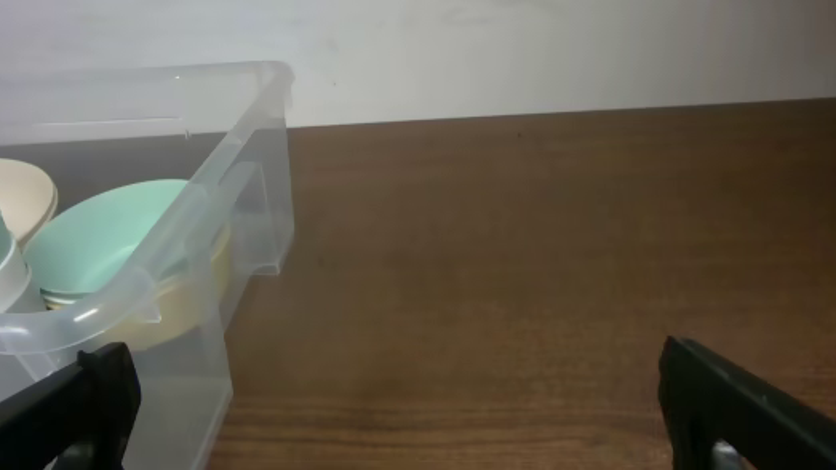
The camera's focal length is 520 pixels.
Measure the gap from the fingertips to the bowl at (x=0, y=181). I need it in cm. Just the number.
43.5
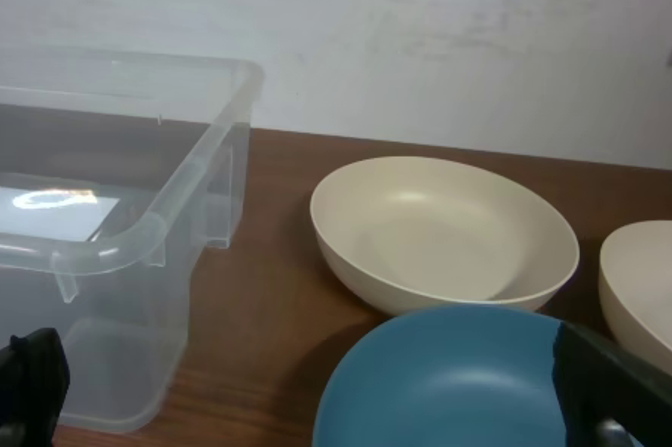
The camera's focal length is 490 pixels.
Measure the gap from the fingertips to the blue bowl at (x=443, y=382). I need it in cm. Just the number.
22.2
